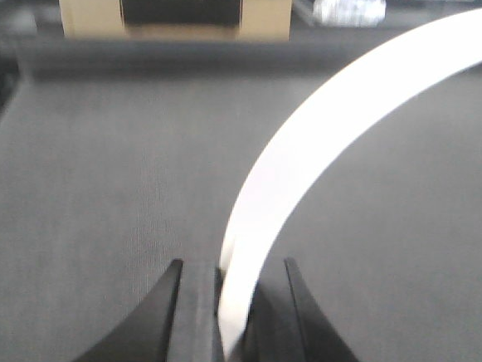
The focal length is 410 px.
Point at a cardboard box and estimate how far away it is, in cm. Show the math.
Location: (141, 13)
Endpoints: (61, 14), (289, 14)
Size in the image = 289 - 61 = 228 px
Physical size ≈ 44.7 cm
Distance from the camera = focal length × physical size / size in the image = 410 × 44.7 / 228 = 80.4 cm
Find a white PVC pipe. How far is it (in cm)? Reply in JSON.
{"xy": [406, 65], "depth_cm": 8.9}
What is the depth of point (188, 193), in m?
0.537
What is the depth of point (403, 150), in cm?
65.7
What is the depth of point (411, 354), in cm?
35.8
